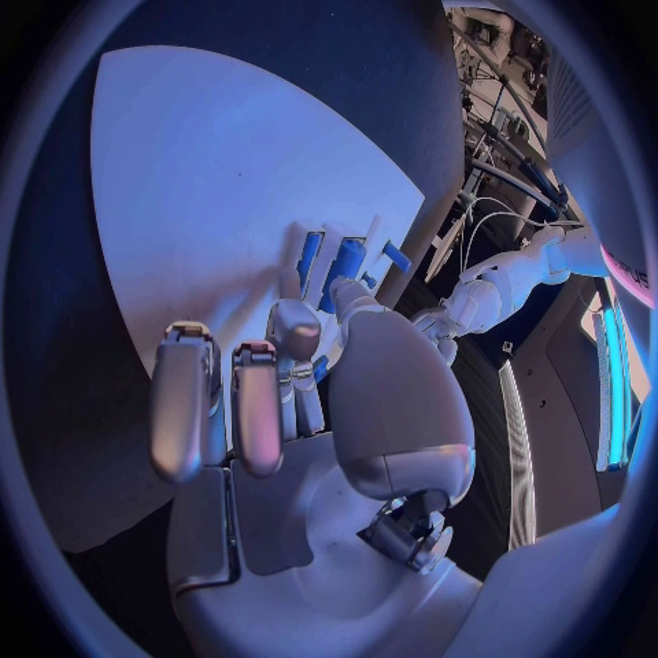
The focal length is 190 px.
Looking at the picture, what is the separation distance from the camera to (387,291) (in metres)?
0.465

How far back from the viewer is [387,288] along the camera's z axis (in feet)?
1.467

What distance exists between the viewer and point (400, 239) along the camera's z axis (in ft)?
0.972

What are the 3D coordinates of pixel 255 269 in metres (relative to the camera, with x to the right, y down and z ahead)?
(-0.047, -0.033, 0.118)

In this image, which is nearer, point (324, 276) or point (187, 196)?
point (187, 196)

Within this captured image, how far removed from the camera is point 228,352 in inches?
5.63

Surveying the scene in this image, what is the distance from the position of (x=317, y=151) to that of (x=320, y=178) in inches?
0.65

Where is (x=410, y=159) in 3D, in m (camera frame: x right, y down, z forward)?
(0.105, -0.165, 0.173)

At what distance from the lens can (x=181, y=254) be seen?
7.3 cm

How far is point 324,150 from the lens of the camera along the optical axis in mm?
97

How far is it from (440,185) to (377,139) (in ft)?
1.009

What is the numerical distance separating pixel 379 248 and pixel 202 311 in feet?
0.712

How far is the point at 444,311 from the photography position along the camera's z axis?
0.335 meters

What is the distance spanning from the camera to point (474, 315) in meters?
0.276

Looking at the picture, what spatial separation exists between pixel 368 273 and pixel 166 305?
0.779 feet

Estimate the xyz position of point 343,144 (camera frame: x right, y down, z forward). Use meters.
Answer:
(0.013, -0.103, 0.104)

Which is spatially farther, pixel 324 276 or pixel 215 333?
pixel 324 276

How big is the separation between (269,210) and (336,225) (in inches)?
2.81

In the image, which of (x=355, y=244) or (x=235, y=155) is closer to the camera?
(x=235, y=155)

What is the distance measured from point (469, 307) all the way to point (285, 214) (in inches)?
13.16

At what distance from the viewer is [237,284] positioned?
113 millimetres

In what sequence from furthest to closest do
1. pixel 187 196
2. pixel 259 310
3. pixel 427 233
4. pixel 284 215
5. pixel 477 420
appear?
pixel 477 420 > pixel 427 233 > pixel 259 310 > pixel 284 215 > pixel 187 196

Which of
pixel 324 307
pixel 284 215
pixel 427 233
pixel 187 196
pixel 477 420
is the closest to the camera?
pixel 187 196
